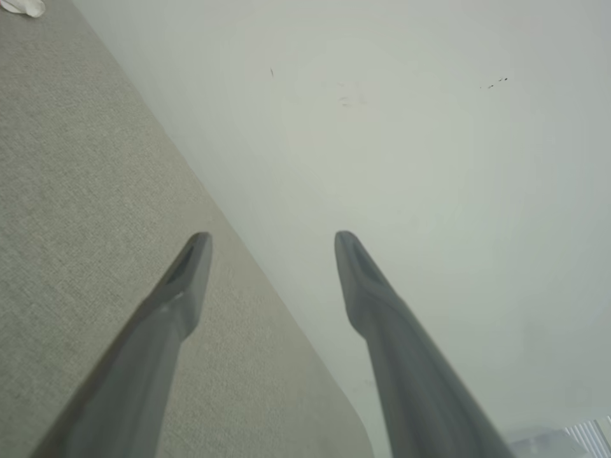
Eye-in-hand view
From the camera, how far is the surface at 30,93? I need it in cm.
Approximately 21.5 cm.
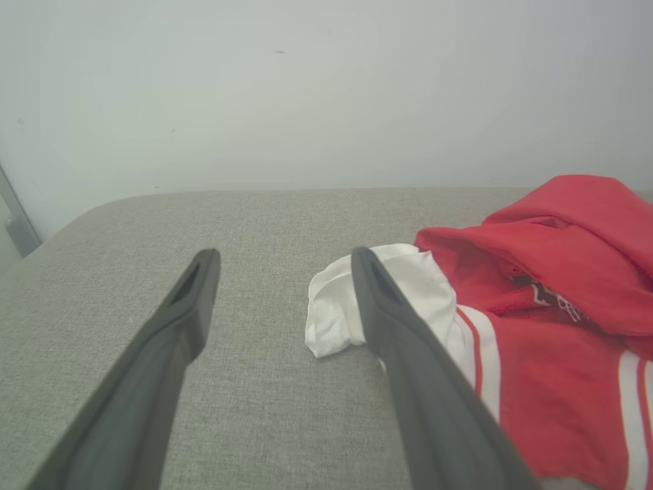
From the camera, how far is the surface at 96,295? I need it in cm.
Approximately 27.9 cm.
